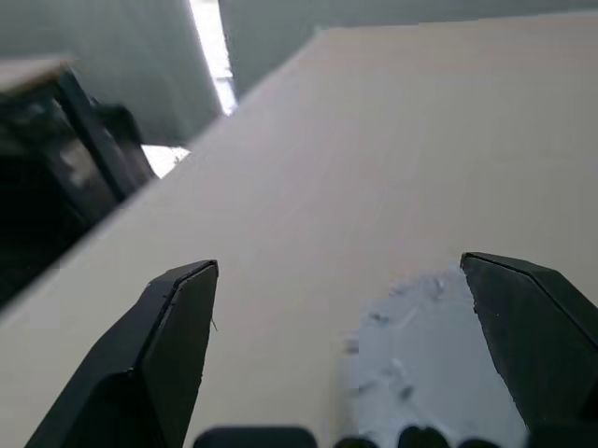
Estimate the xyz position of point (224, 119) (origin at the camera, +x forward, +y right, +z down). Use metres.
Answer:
(0.380, -0.076, -0.108)

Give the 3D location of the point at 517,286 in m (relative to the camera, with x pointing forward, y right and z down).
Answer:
(0.080, 0.047, 0.013)

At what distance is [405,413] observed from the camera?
0.464ft

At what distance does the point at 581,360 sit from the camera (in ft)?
0.204

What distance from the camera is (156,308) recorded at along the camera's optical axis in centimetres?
7.1

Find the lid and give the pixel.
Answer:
(426, 363)

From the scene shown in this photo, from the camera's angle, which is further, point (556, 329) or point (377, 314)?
point (377, 314)

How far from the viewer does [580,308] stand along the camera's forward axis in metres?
0.067

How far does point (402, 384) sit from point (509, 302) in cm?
8.3

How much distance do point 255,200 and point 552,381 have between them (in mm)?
223

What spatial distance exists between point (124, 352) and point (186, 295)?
0.77 inches

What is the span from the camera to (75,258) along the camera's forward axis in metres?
0.256

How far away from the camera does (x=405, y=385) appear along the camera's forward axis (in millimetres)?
149

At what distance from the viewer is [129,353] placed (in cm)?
6.2

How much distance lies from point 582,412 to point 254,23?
971 mm

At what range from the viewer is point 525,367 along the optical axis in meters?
0.075

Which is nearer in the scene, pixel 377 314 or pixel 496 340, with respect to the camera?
pixel 496 340

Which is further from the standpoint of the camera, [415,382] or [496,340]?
[415,382]
